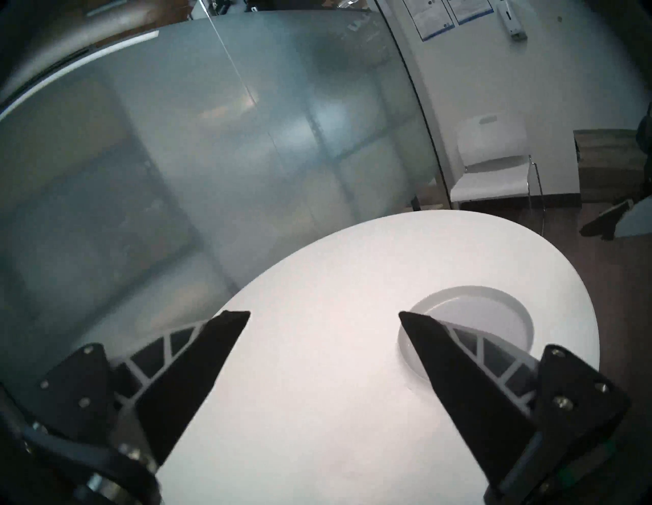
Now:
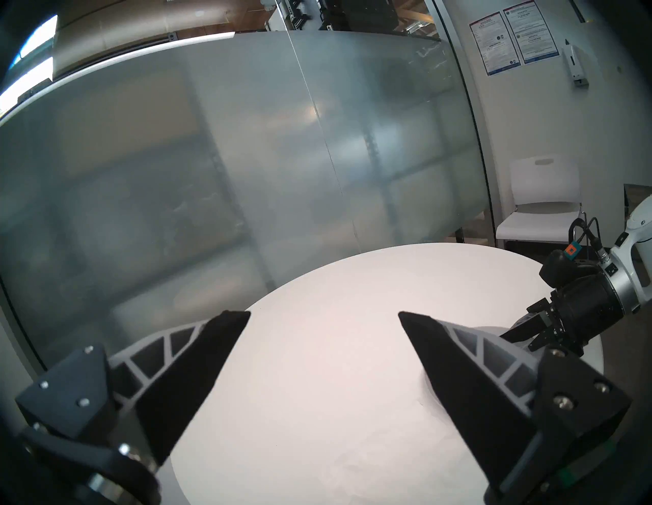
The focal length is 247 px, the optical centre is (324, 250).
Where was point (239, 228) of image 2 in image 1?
[190, 234]
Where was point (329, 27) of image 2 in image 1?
[254, 8]
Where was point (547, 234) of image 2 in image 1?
[501, 189]
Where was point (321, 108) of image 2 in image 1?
[257, 94]
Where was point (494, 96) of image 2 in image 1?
[432, 61]
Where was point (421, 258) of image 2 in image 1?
[381, 233]
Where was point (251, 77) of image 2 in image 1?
[177, 72]
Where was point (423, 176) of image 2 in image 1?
[372, 150]
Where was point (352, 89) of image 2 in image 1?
[286, 71]
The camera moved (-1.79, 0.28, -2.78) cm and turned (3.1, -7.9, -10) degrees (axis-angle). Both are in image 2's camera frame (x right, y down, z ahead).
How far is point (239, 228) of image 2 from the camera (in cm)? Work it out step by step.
Same point in image 1: (190, 234)
Lens distortion: small
Without the rotation = (190, 234) rotated by (-3.1, 7.9, 10) degrees = (235, 229)
Parallax in x = 235 - 239 = -4 px, too small to triangulate
Estimated depth ~ 93.7 cm
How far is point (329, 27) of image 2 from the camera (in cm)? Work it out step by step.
Same point in image 1: (254, 8)
Lens distortion: too large to triangulate
Estimated depth ~ 110.5 cm
